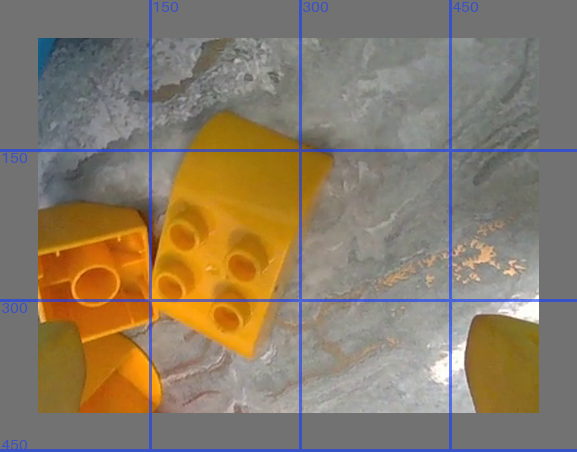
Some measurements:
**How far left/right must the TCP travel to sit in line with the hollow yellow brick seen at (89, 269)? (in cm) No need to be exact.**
Left by 5 centimeters

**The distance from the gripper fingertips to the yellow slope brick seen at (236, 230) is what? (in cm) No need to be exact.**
3 centimeters

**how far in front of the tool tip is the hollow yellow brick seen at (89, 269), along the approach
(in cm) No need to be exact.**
5 centimeters

